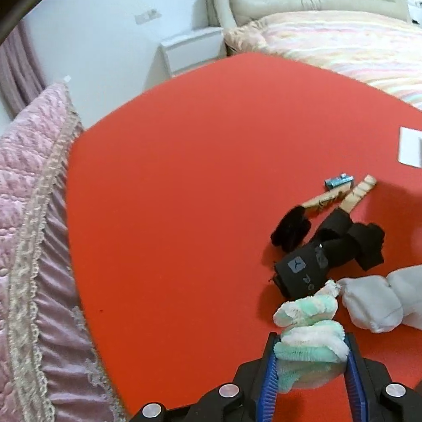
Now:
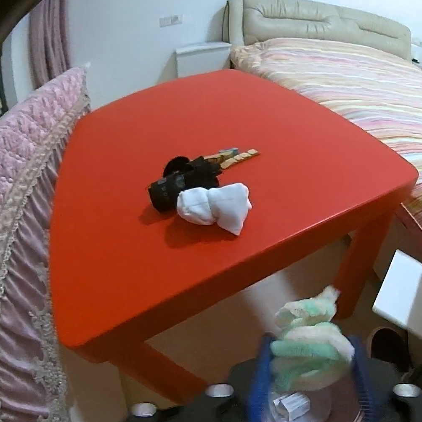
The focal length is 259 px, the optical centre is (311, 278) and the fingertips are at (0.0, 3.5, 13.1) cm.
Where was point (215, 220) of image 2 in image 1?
[401, 320]
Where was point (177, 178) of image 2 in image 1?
[317, 254]
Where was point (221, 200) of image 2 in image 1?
[418, 302]
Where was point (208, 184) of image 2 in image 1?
[372, 261]
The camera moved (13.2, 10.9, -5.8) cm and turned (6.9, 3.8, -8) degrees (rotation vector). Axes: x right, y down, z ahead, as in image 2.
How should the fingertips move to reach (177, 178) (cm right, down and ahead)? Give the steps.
Match in image 1: (317, 254)
Lens distortion: too large to triangulate
Depth by eye ~ 22.9 cm
Right of the camera ~ -13.9 cm
Down from the camera ~ -10.4 cm
From the fingertips = (right, down, depth) - fingertips = (-13.9, -10.4, 22.9) - (0.0, 3.5, 13.1) = (-13.9, -13.9, 9.8) cm
Between the fingers? no
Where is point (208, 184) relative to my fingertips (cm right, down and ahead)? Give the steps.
Match in image 1: (372, 261)
Lens distortion: too large to triangulate
Depth by eye ~ 23.3 cm
Right of the camera ~ -10.3 cm
Down from the camera ~ -9.5 cm
From the fingertips = (right, down, depth) - fingertips = (-10.3, -9.5, 23.3) - (0.0, 3.5, 13.1) = (-10.3, -13.0, 10.2) cm
Between the fingers? no
